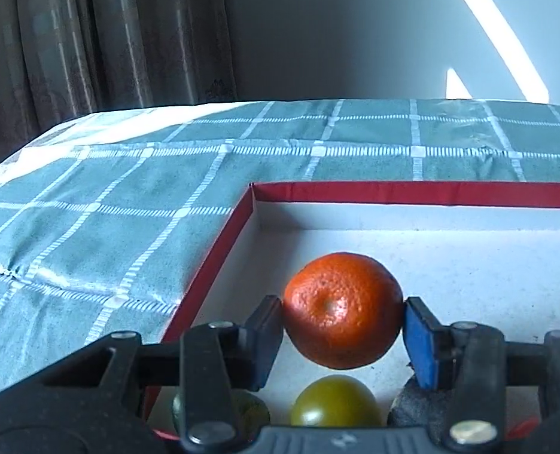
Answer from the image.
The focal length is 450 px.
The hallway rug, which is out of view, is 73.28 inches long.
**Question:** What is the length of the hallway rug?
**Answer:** The hallway rug is 73.28 inches long.

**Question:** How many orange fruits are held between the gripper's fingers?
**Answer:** Just one.

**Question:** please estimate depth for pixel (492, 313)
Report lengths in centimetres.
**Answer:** 21.3 cm

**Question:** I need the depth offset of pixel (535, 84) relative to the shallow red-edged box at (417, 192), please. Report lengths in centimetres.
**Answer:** 59.4 cm

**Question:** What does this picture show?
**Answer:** A gripper holds a round orange fruit over a shallow white box with red edges, which sits on a checked cloth and has a few other items inside.

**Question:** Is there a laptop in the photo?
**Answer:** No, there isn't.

